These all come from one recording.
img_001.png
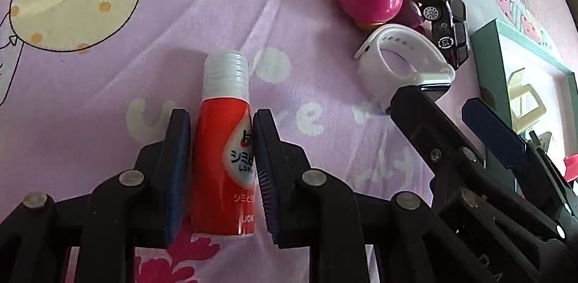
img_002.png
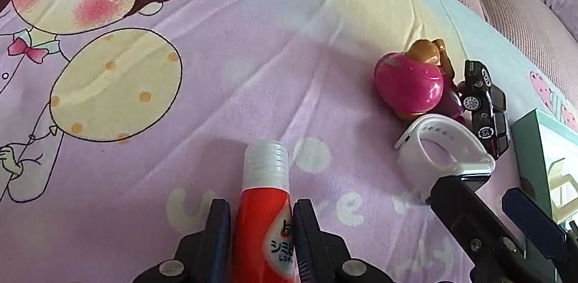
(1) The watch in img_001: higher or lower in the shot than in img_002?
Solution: higher
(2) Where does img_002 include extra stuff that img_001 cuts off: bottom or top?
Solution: top
